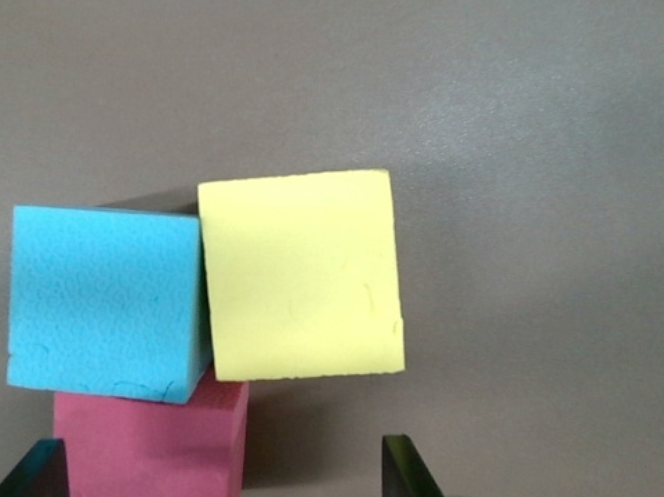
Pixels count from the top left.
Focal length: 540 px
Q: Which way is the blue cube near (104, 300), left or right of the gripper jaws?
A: Hmm, left.
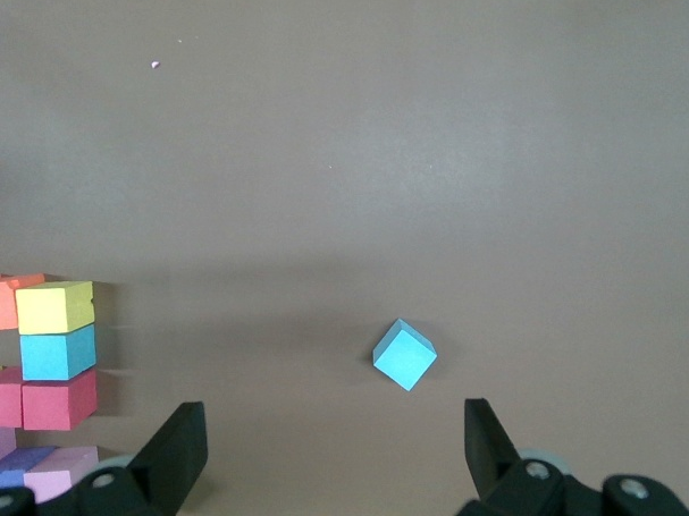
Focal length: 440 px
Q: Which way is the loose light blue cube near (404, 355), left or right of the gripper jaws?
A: Hmm, right.
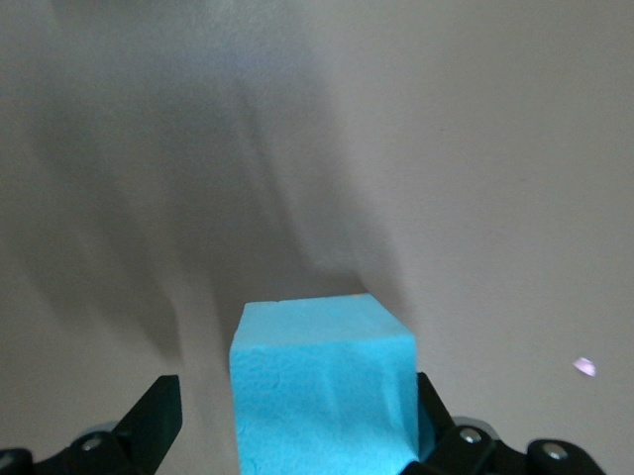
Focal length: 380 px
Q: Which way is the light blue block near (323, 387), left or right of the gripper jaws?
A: Hmm, right.
